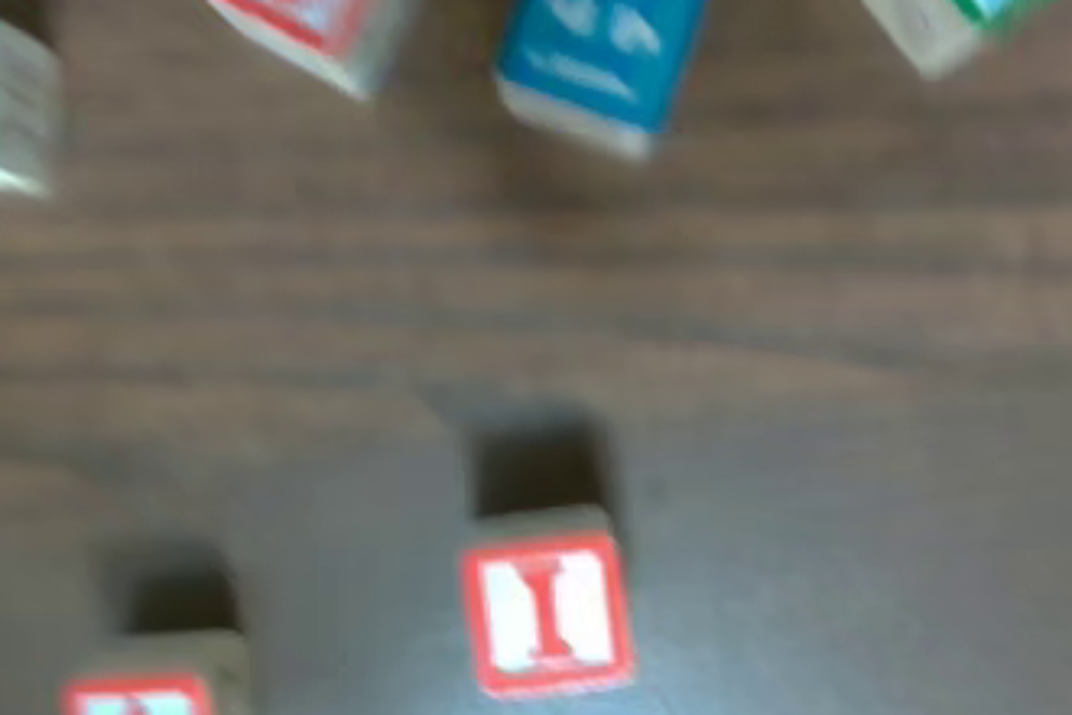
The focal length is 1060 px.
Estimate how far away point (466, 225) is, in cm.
22.4
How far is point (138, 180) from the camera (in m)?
0.23
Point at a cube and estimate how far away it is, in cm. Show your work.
Location: (592, 60)
Edges: (517, 11), (687, 65)
Apparent size = sqrt((687 - 517)**2 + (65 - 11)**2) = 178 px
Real size ~ 3.2 cm
Distance = focal length * real size / apparent size = 1060 * 3.2 / 178 = 19.1 cm
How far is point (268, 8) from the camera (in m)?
0.19
